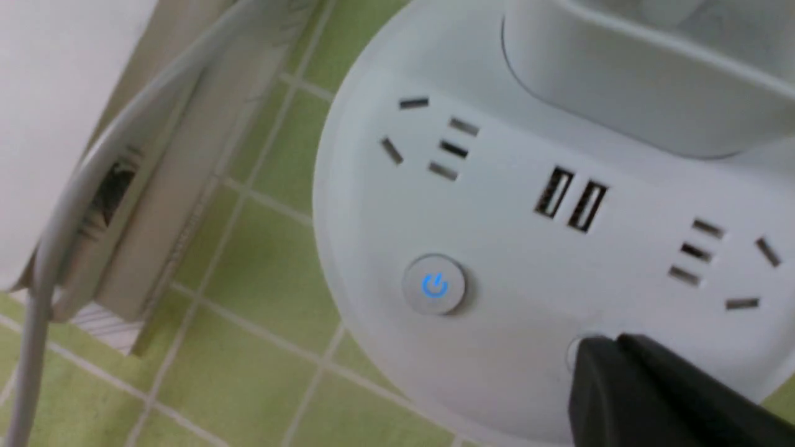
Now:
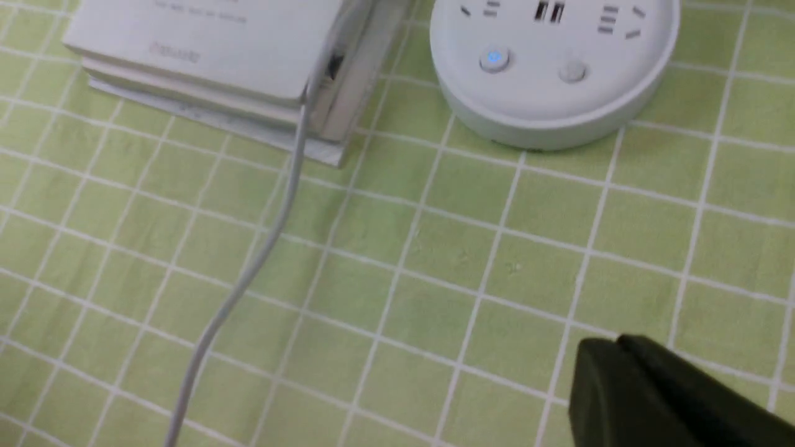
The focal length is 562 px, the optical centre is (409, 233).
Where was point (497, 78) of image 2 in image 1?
[437, 327]
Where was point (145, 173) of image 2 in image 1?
out of view
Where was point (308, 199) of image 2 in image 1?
[78, 403]
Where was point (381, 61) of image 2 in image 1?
[226, 153]
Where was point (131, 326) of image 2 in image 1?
out of view
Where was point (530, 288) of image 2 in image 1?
out of view
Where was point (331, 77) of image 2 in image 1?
[104, 218]
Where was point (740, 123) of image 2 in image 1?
out of view
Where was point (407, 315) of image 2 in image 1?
out of view
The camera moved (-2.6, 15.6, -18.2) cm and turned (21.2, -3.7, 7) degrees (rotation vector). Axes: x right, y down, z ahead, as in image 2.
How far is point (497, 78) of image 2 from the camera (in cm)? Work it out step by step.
Same point in image 1: (437, 327)
Lens distortion: small
With the camera's turn undone = (437, 327) rotated by (-21.2, 3.7, -7) degrees = (508, 560)
Disparity in y = 560 - 78 = 482 px
Pixels from centre = 560 - 233 = 327 px
Depth = (focal length * move down - pixels from centre * move ahead) / disparity = (562 * 15.6 - 327 * (-18.2)) / 482 = (8767.2 - (-5951.4)) / 482 = 14718.6 / 482 = 30.5 cm
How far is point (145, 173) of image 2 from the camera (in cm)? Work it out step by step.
Same point in image 1: out of view, so can't triangulate
Depth: about 37.3 cm
